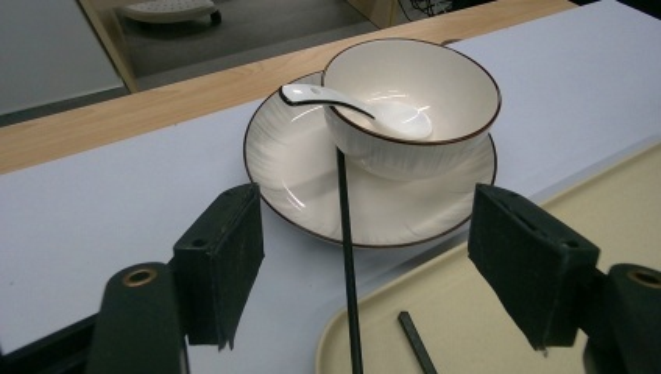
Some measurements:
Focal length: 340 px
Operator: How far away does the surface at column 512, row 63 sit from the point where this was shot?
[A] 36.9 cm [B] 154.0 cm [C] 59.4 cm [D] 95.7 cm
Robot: [A] 36.9 cm
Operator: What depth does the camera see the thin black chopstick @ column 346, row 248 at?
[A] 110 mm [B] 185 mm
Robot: [B] 185 mm
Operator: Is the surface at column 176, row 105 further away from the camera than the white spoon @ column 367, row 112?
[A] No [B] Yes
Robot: [B] Yes
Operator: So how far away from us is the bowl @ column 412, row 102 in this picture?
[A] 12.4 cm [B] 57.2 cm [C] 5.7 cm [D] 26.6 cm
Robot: [D] 26.6 cm
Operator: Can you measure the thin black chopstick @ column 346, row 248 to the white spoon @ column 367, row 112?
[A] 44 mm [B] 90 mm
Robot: [B] 90 mm
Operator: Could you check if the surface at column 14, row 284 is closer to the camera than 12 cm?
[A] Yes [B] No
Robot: [B] No
